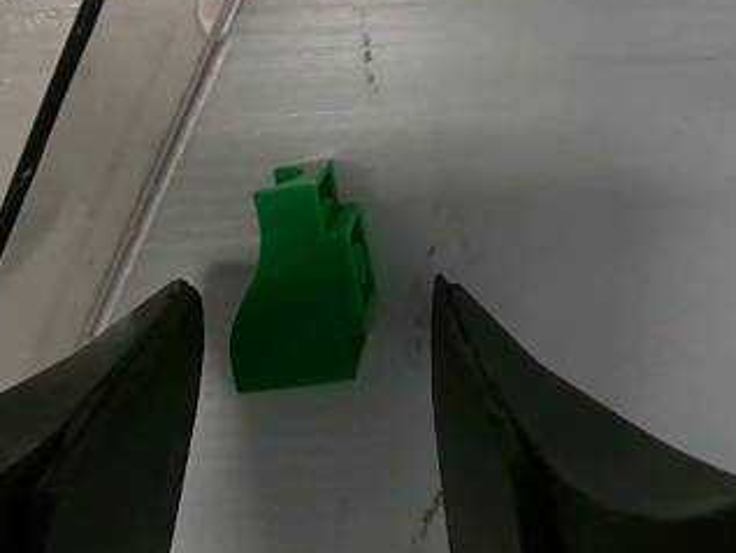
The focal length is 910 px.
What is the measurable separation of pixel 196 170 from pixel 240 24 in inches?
0.99

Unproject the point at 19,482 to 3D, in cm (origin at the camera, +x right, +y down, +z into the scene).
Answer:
(-2.7, 1.6, 7.2)

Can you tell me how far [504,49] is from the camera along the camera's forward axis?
0.136 meters

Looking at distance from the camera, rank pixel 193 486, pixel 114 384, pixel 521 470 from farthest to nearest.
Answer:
pixel 193 486 → pixel 114 384 → pixel 521 470

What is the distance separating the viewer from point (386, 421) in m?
0.161

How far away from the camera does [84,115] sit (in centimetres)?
14.6

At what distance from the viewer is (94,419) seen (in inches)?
3.56

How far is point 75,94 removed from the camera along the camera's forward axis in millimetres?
145

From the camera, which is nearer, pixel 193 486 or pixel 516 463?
pixel 516 463

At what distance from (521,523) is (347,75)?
0.087 metres

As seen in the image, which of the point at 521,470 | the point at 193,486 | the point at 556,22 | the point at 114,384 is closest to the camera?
the point at 521,470

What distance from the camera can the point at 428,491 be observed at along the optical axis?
0.165 meters

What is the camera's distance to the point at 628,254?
0.478 feet

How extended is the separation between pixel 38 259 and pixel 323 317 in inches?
2.15

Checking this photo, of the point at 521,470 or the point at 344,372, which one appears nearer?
the point at 521,470

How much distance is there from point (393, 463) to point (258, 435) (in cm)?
2.4

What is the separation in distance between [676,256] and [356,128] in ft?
0.180

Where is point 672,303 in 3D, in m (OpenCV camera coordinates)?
(0.049, 0.004, 0.148)

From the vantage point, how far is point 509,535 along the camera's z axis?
0.074 meters

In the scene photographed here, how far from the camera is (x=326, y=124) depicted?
14.3 centimetres

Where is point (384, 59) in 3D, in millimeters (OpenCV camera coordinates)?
(2, -34, 138)
